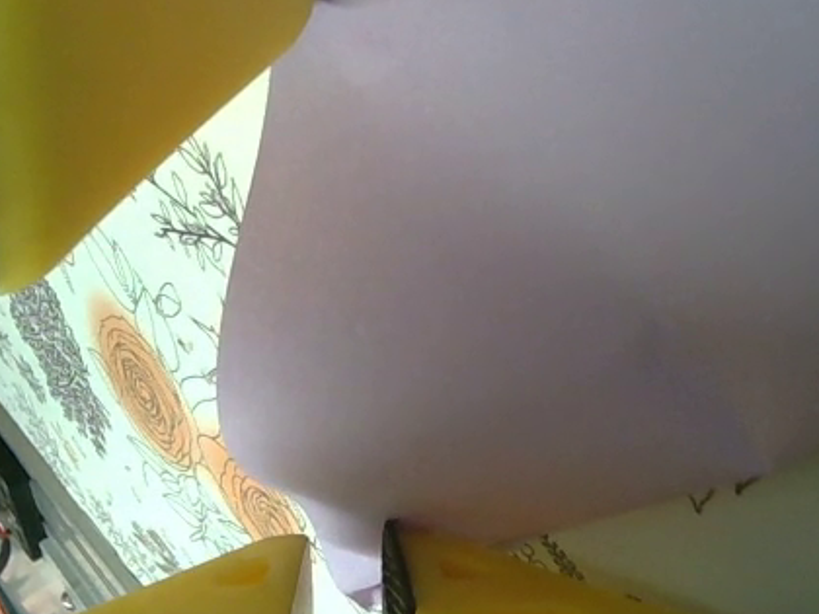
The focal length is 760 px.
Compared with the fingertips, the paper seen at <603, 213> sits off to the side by 1.9 centimeters right.
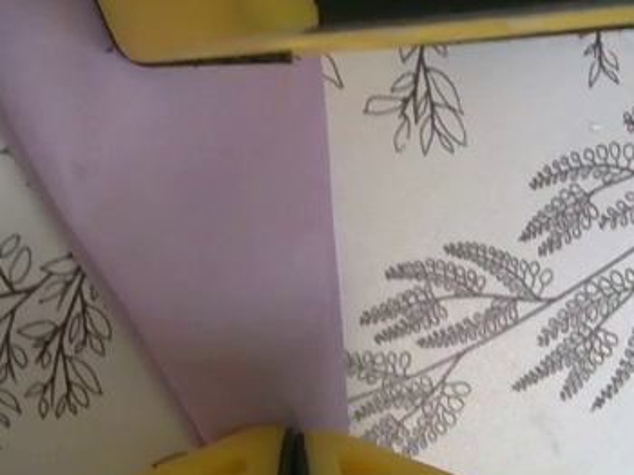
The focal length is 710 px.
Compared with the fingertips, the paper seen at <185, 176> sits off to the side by 1.4 centimeters left.
